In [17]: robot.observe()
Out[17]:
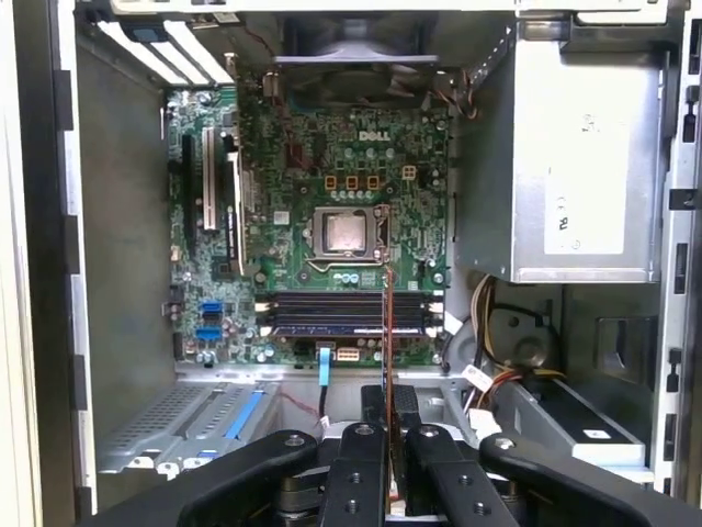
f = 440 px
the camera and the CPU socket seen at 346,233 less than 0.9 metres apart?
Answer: yep
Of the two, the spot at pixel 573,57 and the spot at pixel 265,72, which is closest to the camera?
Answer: Should be the spot at pixel 573,57.
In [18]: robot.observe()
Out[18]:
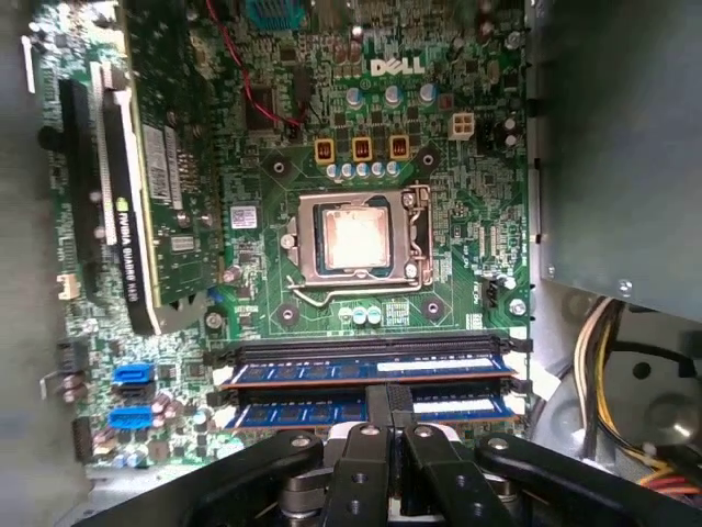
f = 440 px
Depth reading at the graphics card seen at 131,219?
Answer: I'd say 0.152 metres.
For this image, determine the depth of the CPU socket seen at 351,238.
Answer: Estimated at 0.217 metres.
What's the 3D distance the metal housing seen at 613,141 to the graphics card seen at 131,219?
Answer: About 0.177 metres.
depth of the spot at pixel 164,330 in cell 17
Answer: The camera is 0.379 metres from the spot at pixel 164,330 in cell 17.
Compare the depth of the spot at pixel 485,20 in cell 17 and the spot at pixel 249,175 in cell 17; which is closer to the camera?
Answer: The spot at pixel 485,20 in cell 17, I think.
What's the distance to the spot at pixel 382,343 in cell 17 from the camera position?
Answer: 0.374 metres.
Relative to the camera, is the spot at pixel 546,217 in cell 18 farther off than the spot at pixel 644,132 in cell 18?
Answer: yep
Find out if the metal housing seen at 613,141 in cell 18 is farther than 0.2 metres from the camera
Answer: nope
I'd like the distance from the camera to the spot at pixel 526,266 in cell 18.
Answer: Its depth is about 0.222 metres.
